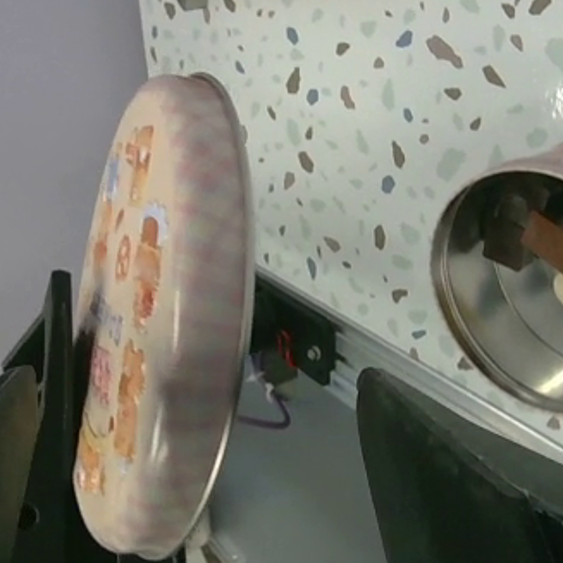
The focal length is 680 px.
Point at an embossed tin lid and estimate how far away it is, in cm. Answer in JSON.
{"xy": [167, 274], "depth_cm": 14.3}
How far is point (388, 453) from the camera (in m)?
0.119
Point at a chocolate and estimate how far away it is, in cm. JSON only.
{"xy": [562, 248], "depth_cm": 34.8}
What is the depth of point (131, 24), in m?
0.802
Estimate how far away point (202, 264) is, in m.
0.138
